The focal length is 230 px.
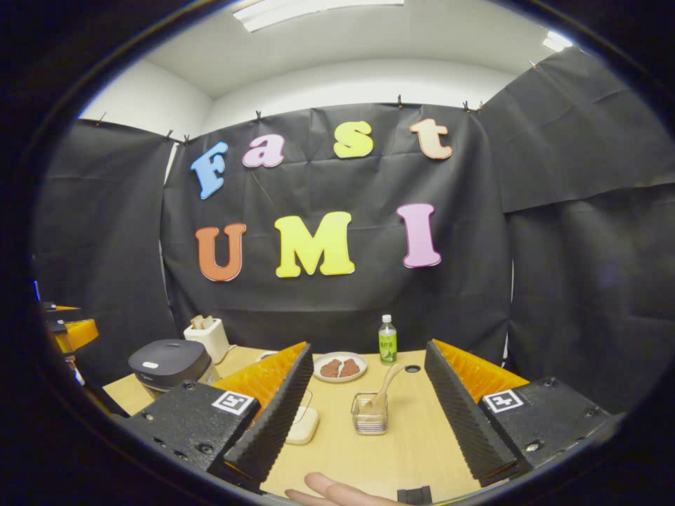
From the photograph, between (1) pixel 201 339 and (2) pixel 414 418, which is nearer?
(2) pixel 414 418

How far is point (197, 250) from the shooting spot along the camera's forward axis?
109.4 cm

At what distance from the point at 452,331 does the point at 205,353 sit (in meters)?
0.973

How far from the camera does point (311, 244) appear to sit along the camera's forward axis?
1020 millimetres

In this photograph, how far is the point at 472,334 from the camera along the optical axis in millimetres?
844

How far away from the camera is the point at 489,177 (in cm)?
83.1

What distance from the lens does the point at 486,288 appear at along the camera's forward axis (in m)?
0.830

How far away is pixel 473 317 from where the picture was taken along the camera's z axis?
2.773 ft

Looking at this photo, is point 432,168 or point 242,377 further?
point 432,168

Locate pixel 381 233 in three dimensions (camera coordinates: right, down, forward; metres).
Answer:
(0.188, -0.095, 0.955)

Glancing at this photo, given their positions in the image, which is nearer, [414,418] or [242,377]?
[242,377]

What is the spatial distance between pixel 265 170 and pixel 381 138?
24.41 inches

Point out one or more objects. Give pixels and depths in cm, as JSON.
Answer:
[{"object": "wooden spoon", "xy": [385, 388], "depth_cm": 41.2}]

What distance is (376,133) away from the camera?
99.5 centimetres

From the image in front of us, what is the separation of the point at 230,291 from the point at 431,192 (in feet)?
3.559

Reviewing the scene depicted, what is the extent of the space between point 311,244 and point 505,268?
2.949 ft

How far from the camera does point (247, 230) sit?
1.041m

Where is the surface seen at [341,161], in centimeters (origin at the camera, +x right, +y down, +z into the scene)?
(1.0, -50.2, 101.6)
